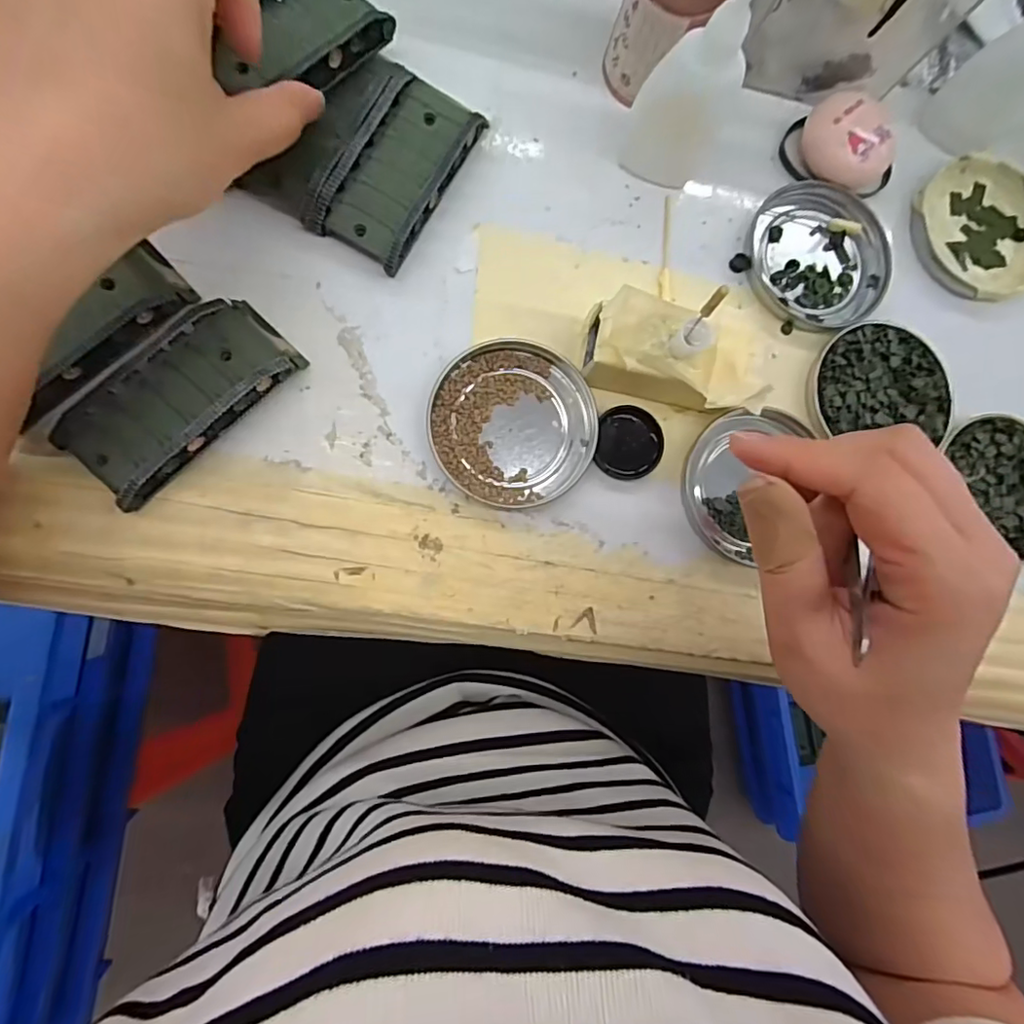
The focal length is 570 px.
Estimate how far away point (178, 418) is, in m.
0.23
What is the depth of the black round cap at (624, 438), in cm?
28.0
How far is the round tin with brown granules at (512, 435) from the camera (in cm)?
27.1
